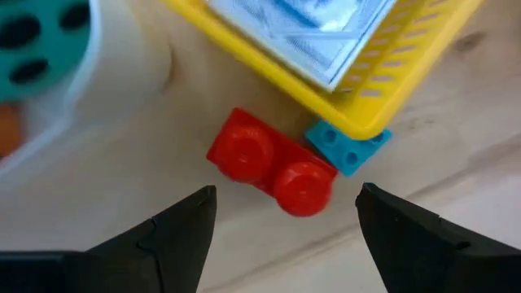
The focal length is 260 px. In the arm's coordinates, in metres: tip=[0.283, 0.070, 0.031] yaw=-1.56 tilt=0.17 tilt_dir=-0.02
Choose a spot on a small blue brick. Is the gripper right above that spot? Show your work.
Small blue brick: at (346, 151)
Going straight down, the gripper lands at: (285, 187)
Offset right in the picture ≈ 0.032 m
Offset up in the picture ≈ 0.014 m
Picture right, in the arm's axes = (cos(yaw), sin(yaw)) = (cos(-1.56), sin(-1.56)) = (0.011, -1.000)
Picture up, in the arm's axes = (-sin(yaw), cos(yaw)) = (1.000, 0.011)
Move = offset right * picture right + offset up * picture up = 0.032 * (0.011, -1.000) + 0.014 * (1.000, 0.011) = (0.014, -0.032) m
New position = tip + move = (0.283, 0.070) + (0.014, -0.032) = (0.297, 0.038) m
Distance to move = sqrt(0.014^2 + (-0.032)^2) = 0.035 m
Lined up (within 0.02 m)? 0.035 >= 0.02, so no
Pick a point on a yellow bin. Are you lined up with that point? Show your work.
Yellow bin: at (422, 24)
Going straight down, the gripper lands at: (285, 187)
Offset right in the picture ≈ 0.052 m
Offset up in the picture ≈ 0.067 m
Picture right, in the arm's axes = (cos(yaw), sin(yaw)) = (cos(-1.56), sin(-1.56)) = (0.011, -1.000)
Picture up, in the arm's axes = (-sin(yaw), cos(yaw)) = (1.000, 0.011)
Move = offset right * picture right + offset up * picture up = 0.052 * (0.011, -1.000) + 0.067 * (1.000, 0.011) = (0.068, -0.051) m
New position = tip + move = (0.283, 0.070) + (0.068, -0.051) = (0.351, 0.019) m
Distance to move = sqrt(0.068^2 + (-0.051)^2) = 0.085 m
Lined up (within 0.02 m)? 0.085 >= 0.02, so no
